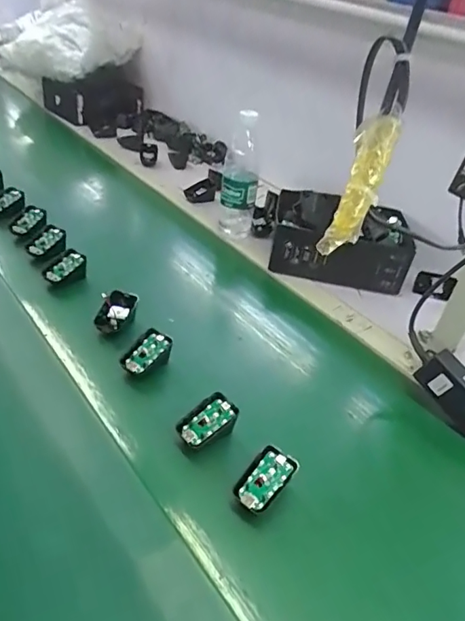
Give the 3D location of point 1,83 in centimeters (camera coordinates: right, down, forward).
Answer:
(-91.6, -89.5, 195.4)

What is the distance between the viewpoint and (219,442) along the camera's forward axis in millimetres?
596

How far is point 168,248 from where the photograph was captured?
1.41 metres

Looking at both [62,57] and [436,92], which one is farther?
[62,57]

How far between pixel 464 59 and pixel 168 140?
30.23 inches

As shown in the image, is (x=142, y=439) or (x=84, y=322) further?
(x=84, y=322)

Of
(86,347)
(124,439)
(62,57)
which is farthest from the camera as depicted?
(62,57)

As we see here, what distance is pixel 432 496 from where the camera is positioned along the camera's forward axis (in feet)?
1.96

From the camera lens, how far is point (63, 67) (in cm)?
145.6

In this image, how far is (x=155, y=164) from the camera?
1.25 metres

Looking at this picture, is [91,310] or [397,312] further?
[397,312]

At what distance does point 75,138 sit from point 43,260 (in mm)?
686

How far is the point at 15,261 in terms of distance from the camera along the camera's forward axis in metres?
0.84

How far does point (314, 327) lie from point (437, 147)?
0.68 metres

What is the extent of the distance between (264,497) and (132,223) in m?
1.04

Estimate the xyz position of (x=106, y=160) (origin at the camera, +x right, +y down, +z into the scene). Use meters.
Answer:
(-0.320, -0.376, 1.235)

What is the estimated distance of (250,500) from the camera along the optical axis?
0.48 metres

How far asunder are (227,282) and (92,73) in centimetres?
100.9

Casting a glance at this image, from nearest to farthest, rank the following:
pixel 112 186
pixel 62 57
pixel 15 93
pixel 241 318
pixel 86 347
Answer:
1. pixel 86 347
2. pixel 241 318
3. pixel 112 186
4. pixel 62 57
5. pixel 15 93

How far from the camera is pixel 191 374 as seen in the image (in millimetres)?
639

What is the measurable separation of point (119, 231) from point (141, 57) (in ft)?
2.04

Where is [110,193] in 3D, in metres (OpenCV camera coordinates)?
(-0.323, -0.307, 1.291)

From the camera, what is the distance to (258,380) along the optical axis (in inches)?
26.29
